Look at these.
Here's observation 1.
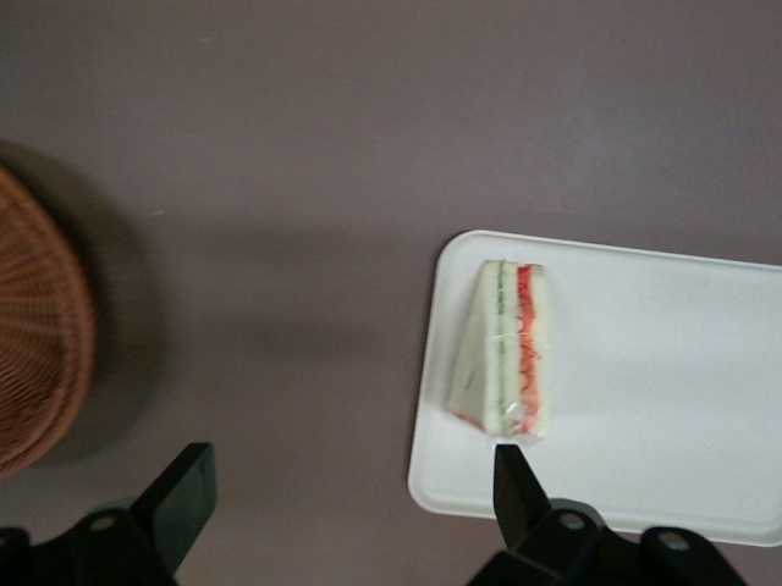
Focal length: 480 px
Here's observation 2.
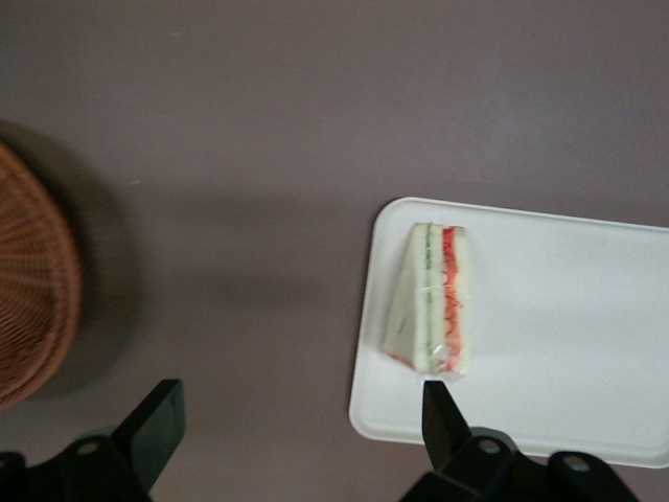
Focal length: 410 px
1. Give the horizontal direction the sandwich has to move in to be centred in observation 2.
Left.
